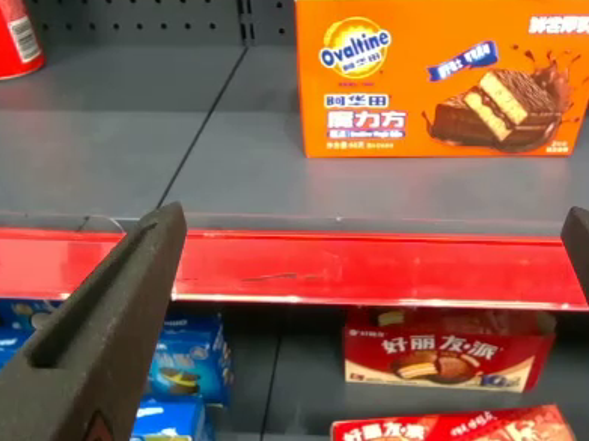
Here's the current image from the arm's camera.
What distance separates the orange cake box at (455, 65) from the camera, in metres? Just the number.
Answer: 0.273
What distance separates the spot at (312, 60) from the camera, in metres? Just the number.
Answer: 0.281
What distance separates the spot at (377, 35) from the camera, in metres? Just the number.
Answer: 0.268
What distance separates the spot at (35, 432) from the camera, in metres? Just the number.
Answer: 0.067
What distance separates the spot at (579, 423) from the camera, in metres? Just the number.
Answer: 0.575
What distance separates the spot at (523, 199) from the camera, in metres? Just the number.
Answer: 0.269
